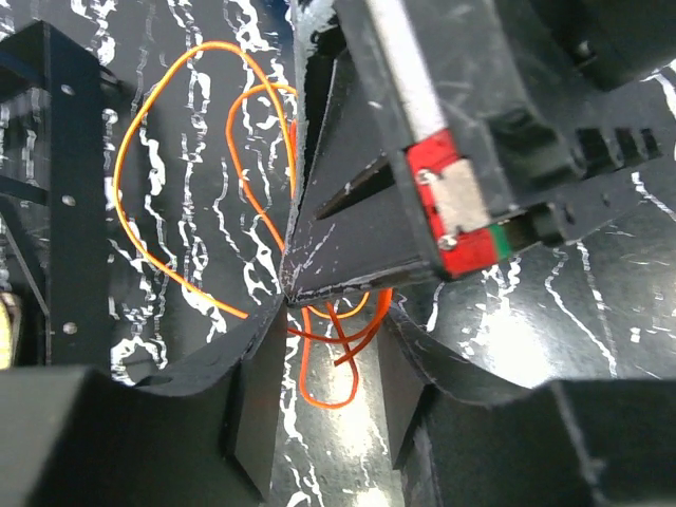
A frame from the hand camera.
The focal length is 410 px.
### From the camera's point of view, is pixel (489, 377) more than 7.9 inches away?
No

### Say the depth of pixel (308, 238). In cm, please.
11.9 centimetres

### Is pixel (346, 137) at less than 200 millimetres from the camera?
Yes

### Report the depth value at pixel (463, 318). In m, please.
0.267 metres

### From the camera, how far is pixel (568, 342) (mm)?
248 millimetres

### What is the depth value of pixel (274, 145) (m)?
0.328 metres

